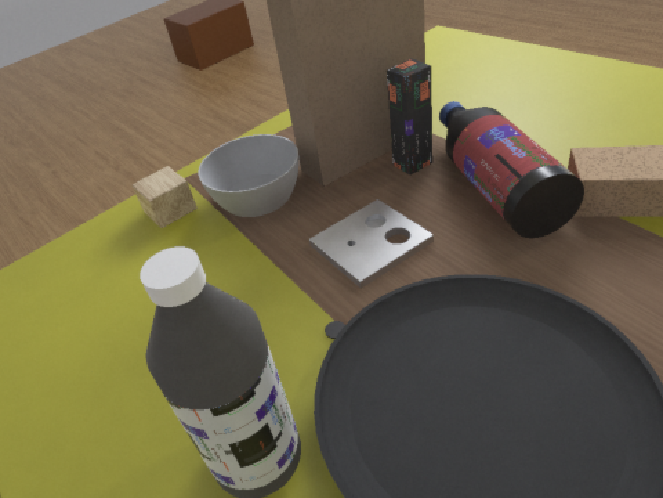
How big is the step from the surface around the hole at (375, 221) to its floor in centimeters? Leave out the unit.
0.6

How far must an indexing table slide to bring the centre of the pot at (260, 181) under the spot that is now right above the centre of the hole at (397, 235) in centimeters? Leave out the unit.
19.1

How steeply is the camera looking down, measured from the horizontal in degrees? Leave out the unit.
41

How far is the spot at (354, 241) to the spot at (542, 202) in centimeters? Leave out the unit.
17.5

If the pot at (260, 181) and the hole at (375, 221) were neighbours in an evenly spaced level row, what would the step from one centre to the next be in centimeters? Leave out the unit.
15.9

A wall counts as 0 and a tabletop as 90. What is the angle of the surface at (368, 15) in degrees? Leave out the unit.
0

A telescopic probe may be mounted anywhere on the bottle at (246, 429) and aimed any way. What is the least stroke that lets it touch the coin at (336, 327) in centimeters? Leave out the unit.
8.0

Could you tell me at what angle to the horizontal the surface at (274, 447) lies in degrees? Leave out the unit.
90

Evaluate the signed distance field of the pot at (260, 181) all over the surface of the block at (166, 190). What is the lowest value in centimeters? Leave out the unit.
1.6

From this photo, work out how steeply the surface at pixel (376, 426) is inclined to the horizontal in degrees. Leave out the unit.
0

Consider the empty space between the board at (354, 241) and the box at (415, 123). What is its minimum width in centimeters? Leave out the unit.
6.3

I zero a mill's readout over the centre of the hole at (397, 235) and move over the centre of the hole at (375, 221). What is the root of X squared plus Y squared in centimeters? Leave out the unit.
3.3

